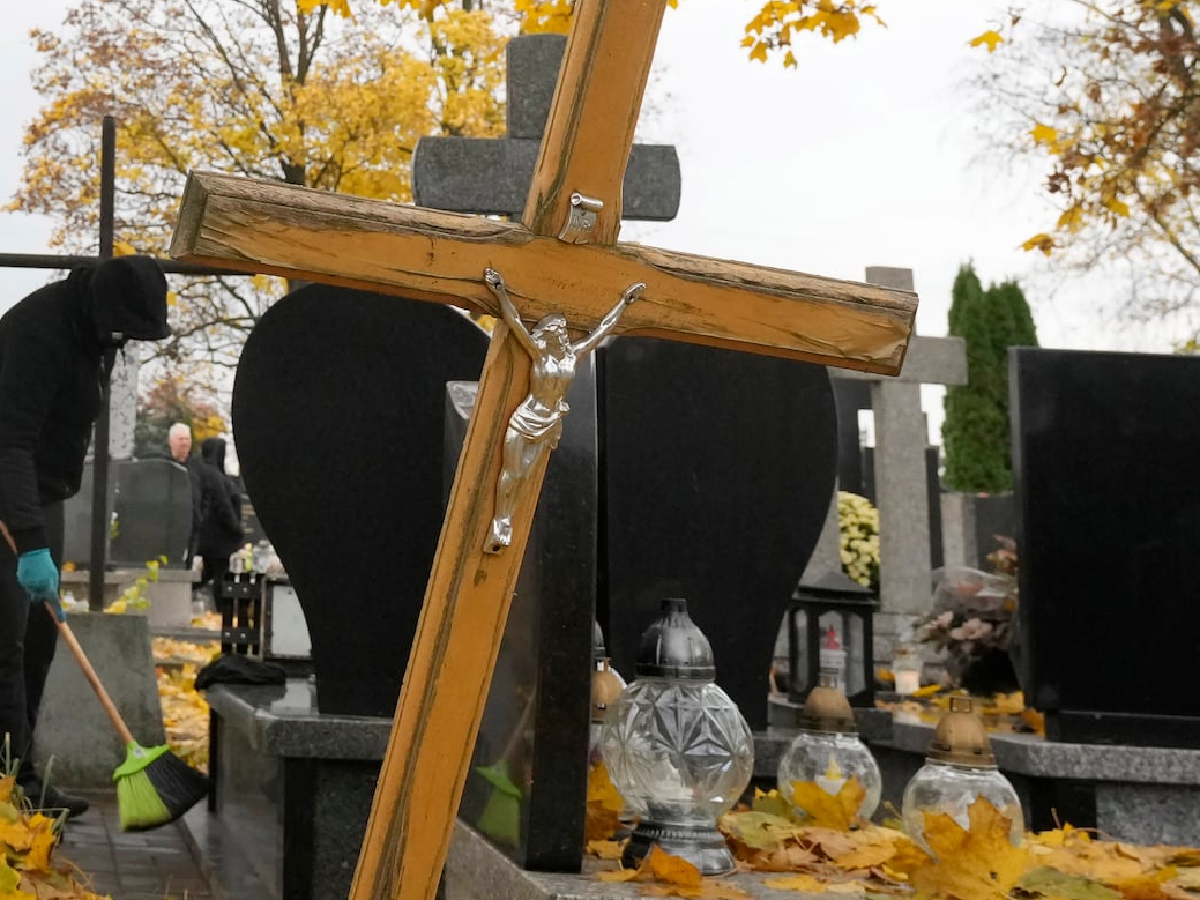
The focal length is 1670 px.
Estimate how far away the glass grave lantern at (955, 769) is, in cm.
335.5
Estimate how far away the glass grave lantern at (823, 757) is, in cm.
394.9
